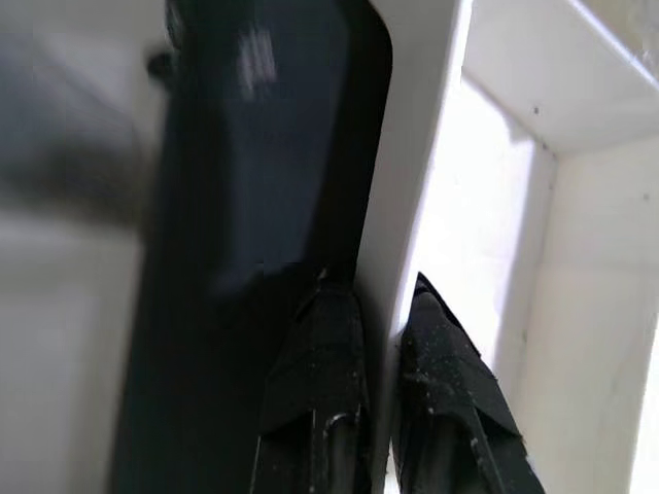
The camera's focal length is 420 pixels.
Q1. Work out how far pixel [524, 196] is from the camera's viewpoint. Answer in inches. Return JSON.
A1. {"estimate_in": 7.7}

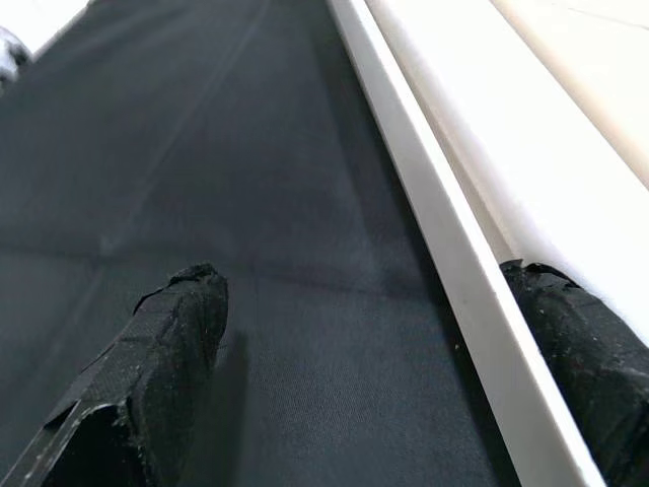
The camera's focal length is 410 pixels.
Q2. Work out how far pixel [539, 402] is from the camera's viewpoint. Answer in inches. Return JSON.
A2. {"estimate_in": 2.9}

